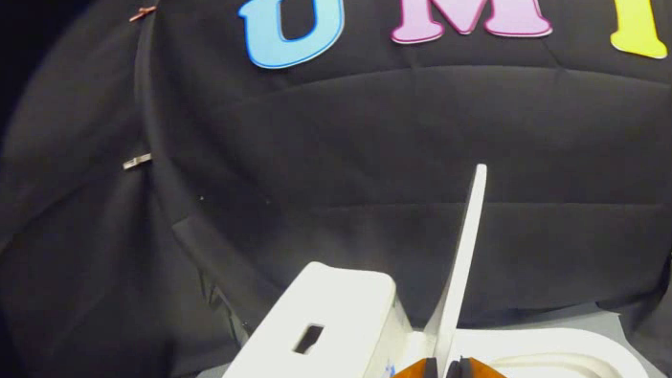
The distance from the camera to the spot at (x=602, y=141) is 551 mm.
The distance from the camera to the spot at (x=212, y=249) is 1208 mm.
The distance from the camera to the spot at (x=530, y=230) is 732 mm.
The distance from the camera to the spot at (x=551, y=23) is 493 mm.
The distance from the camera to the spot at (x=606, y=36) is 438 mm.
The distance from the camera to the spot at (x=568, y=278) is 744 mm.
